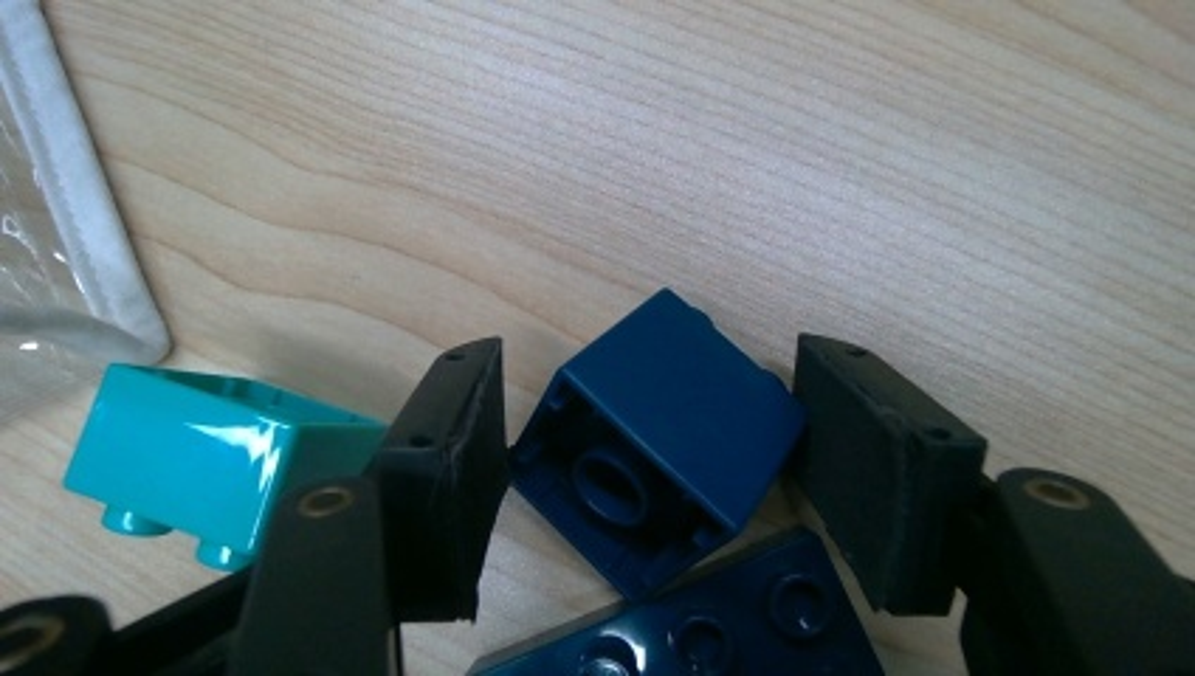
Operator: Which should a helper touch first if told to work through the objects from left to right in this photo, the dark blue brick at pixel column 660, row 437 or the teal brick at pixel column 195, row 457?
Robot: The teal brick
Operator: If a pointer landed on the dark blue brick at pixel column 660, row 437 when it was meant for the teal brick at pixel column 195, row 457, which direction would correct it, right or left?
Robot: Left
